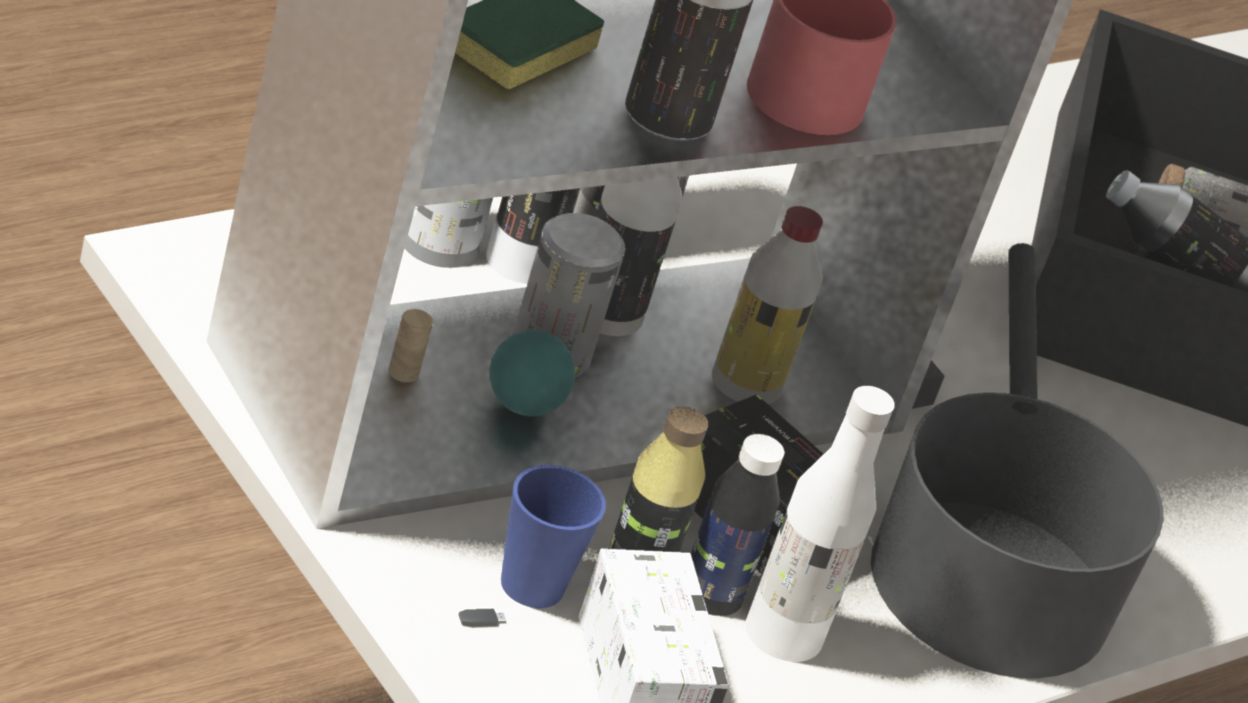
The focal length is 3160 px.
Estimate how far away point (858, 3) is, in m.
2.336
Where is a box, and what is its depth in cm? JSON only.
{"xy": [650, 631], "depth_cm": 221.6}
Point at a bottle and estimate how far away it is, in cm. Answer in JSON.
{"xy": [771, 310], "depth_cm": 247.8}
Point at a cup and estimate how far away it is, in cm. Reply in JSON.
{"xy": [548, 533], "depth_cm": 225.2}
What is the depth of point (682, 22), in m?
2.197
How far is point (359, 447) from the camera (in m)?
2.378
